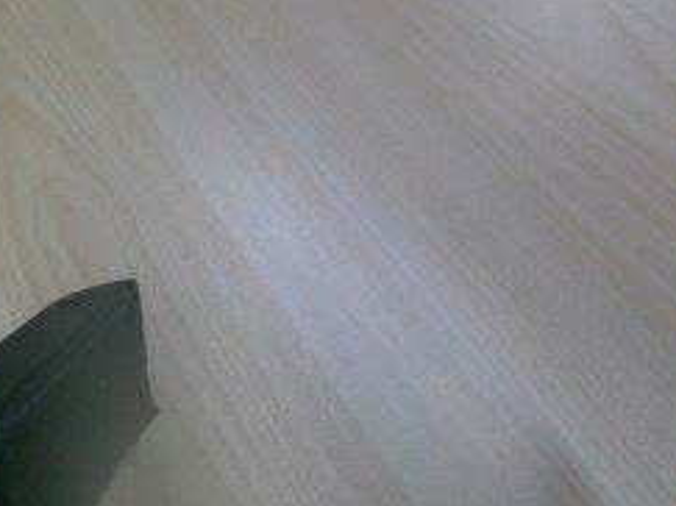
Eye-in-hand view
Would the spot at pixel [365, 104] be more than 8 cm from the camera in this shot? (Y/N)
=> Y
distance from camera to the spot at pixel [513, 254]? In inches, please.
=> 6.3 in from the camera.
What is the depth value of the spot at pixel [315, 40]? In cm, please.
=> Approximately 20.5 cm.
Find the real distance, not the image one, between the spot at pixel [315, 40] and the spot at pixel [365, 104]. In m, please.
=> I get 0.034 m.
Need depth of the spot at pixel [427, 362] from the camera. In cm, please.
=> Depth: 14.6 cm.
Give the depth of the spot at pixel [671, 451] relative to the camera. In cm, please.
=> The camera is 13.1 cm from the spot at pixel [671, 451].
